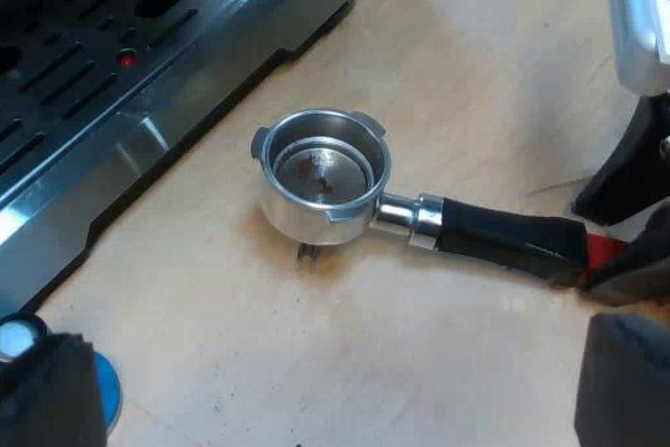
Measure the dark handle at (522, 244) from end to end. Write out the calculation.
Real size ≈ 6.9 cm
Edge pixels: (442, 231), (587, 255)
Size in pixels = sqrt((587 - 442)^2 + (255 - 231)^2) = 147 px
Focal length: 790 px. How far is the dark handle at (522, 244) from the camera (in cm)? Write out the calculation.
Depth = focal length * real size / size in pixels = 790 * 6.9 / 147 = 37.1 cm
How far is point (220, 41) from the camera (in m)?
0.42
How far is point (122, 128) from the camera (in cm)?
38.7
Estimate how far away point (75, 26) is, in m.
0.42
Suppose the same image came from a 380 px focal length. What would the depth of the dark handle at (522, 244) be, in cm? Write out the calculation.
Depth = focal length * real size / size in pixels = 380 * 6.9 / 147 = 17.8 cm
